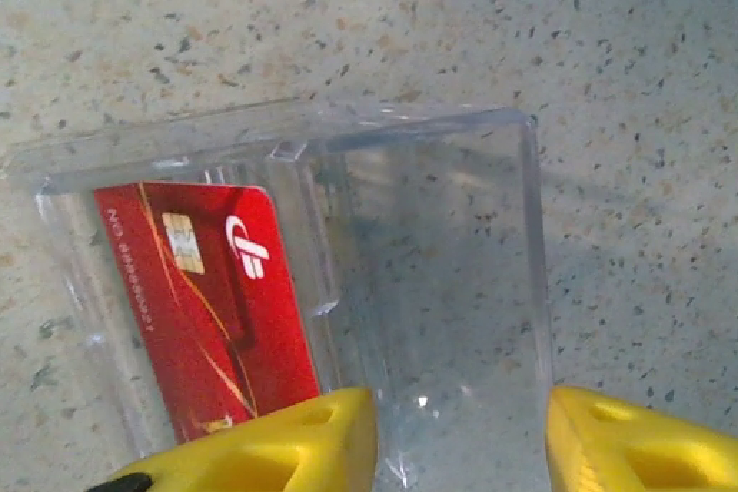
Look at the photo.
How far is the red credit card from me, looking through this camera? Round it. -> 10 cm
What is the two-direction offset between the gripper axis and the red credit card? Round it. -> 4 cm to the left and 1 cm up
